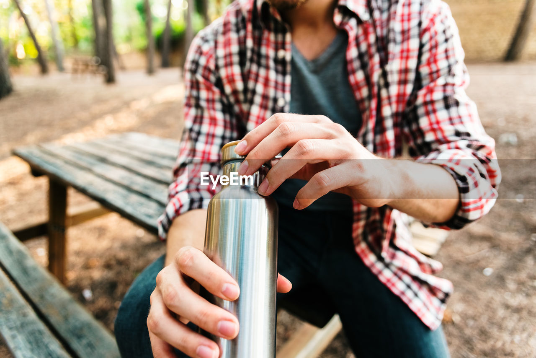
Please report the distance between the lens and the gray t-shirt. 83.2 centimetres
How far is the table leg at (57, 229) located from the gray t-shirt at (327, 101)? 125.7 centimetres
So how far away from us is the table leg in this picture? 152.6 centimetres
